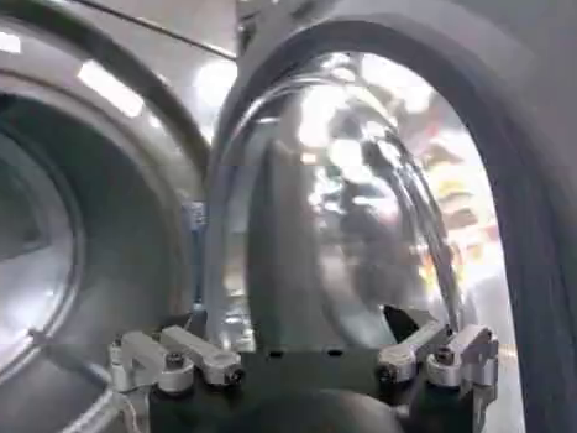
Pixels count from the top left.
- deeper object, the spot at pixel 14,20 vs the spot at pixel 121,34: the spot at pixel 121,34
- deeper object, the spot at pixel 24,35 vs the spot at pixel 105,84: the spot at pixel 105,84
- the spot at pixel 136,42 z-depth: 512 mm
- Euclidean the spot at pixel 105,84–the spot at pixel 121,34: 64 mm
- 3D dist the spot at pixel 127,24 to the spot at pixel 14,20: 125 mm
